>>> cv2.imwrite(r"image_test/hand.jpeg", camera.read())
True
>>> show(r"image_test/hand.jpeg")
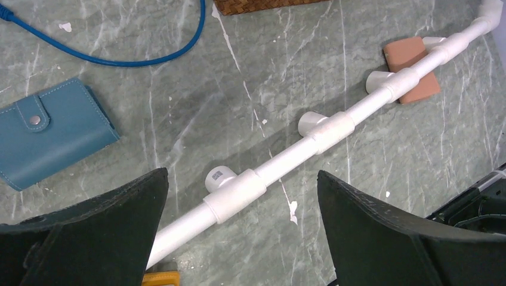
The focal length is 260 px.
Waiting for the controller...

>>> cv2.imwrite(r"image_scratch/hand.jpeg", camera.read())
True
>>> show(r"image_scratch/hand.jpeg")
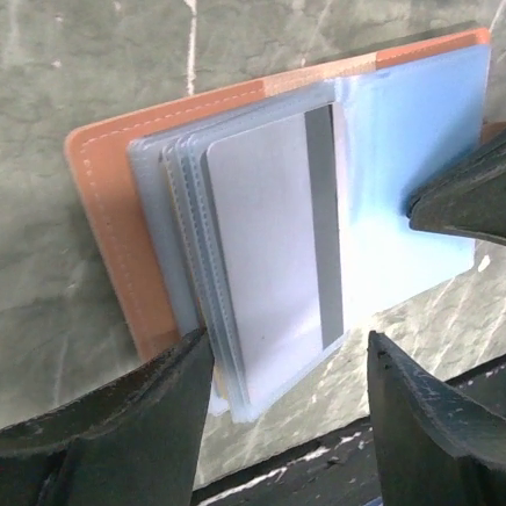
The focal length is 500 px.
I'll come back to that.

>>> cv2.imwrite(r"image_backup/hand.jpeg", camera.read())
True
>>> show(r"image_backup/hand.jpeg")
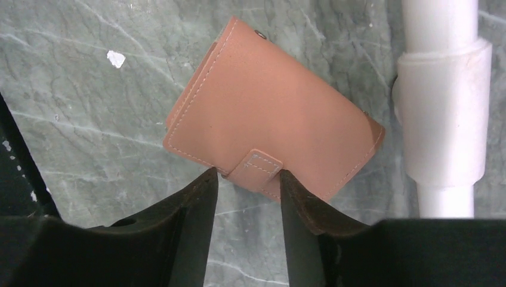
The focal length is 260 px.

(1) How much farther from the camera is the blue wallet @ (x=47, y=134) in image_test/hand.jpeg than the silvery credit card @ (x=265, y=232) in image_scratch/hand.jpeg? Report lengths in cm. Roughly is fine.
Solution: 11
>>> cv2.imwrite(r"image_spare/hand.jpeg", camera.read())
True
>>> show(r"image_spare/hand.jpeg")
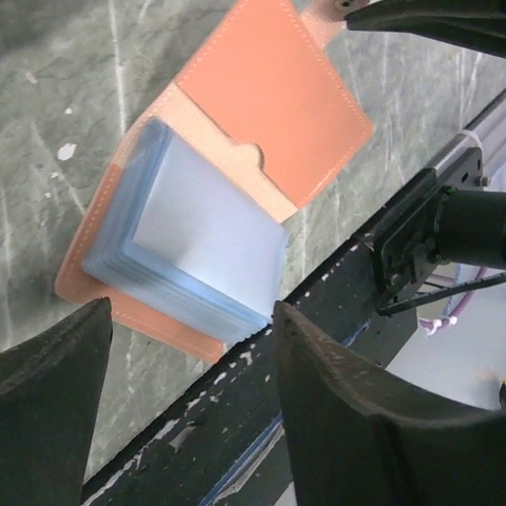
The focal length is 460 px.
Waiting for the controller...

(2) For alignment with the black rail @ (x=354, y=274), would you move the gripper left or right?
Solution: right
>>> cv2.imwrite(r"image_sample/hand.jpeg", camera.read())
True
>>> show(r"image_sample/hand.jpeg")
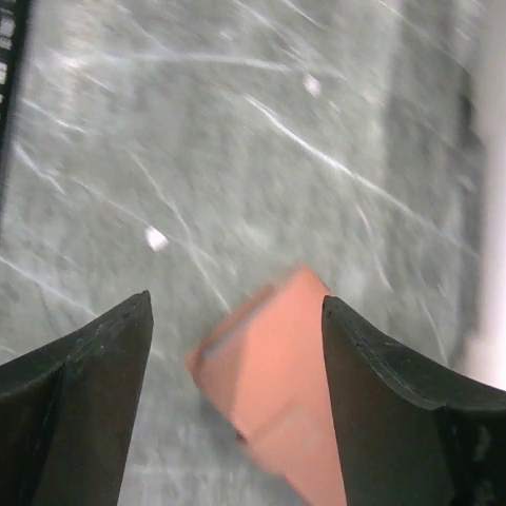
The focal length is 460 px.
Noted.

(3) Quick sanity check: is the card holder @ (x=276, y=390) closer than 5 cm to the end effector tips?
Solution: no
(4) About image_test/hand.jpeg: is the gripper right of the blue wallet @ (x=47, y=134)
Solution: yes
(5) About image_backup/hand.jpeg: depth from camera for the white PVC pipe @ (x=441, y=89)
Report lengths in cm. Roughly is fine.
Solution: 11
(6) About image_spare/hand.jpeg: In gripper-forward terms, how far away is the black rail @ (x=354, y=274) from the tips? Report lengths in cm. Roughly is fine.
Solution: 12
